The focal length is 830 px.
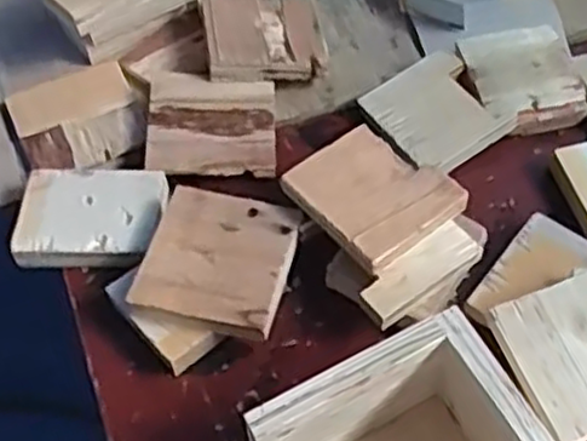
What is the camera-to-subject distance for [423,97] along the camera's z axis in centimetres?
61.8

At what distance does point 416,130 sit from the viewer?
610mm

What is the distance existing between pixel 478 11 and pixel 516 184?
0.555ft

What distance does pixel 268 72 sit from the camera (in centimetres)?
63.5

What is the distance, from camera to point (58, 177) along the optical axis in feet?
1.944

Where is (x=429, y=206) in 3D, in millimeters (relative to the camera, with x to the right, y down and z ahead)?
(87, -9, 528)

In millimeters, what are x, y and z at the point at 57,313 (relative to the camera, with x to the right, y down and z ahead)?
(-353, 140, 1316)

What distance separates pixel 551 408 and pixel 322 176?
0.676ft

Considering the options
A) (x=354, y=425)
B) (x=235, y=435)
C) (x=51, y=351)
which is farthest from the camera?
(x=51, y=351)

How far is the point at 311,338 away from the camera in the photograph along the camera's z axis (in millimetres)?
541

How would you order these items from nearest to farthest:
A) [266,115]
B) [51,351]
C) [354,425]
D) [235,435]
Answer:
[354,425] → [235,435] → [266,115] → [51,351]

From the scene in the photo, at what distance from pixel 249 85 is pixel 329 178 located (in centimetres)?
12.9

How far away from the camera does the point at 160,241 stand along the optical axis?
0.540 meters

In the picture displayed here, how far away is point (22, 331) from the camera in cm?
131.5

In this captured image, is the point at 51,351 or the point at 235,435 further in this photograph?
the point at 51,351

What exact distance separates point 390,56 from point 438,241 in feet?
0.670

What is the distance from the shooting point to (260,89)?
638mm

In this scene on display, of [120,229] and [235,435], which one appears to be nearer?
[235,435]

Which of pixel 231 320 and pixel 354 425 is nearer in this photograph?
pixel 354 425

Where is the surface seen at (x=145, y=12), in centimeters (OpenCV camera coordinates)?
(-11.2, -16.0, 66.1)

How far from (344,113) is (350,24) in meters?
0.090

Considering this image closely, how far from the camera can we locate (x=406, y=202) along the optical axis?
0.531 meters
